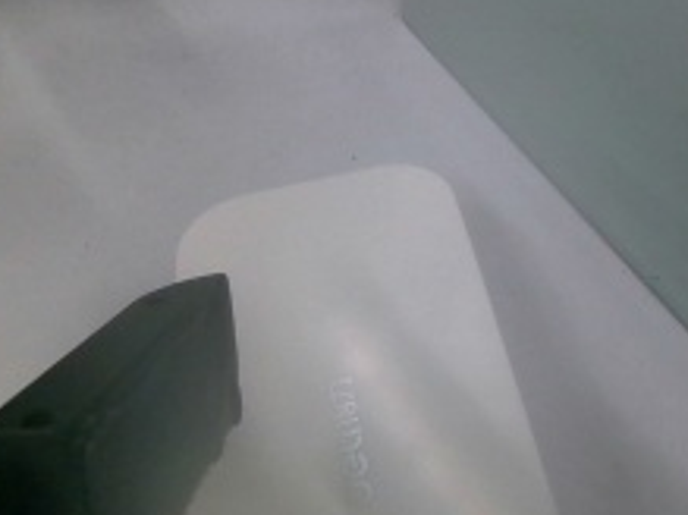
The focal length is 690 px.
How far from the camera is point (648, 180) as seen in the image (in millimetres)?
147

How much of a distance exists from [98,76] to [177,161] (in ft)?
0.156

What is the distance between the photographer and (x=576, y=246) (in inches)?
6.49

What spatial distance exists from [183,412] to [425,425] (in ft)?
0.250

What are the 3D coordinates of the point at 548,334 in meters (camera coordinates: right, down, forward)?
(0.048, 0.018, 0.154)

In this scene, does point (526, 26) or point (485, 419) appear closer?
point (485, 419)

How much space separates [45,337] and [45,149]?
0.062m

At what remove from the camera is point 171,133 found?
209 millimetres

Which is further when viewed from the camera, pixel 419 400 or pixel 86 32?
pixel 86 32

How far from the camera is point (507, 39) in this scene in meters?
0.178

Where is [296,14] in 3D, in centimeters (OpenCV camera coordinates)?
(-1.4, -8.0, 23.0)

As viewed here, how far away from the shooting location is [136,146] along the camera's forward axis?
209 mm

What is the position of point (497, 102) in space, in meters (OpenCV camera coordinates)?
(0.043, -0.044, 0.188)

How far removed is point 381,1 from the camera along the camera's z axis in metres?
0.227

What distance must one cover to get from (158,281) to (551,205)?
0.102 m

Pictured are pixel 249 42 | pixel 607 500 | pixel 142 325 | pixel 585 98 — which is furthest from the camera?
pixel 249 42

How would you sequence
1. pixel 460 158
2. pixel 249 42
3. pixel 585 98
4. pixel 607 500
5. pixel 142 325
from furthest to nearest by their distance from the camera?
pixel 249 42, pixel 460 158, pixel 585 98, pixel 607 500, pixel 142 325

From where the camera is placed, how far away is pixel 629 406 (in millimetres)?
141

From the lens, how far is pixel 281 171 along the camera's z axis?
7.66 inches

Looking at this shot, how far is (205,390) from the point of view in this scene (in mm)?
89

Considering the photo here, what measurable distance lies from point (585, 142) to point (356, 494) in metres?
0.098

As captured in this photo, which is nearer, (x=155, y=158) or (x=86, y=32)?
(x=155, y=158)
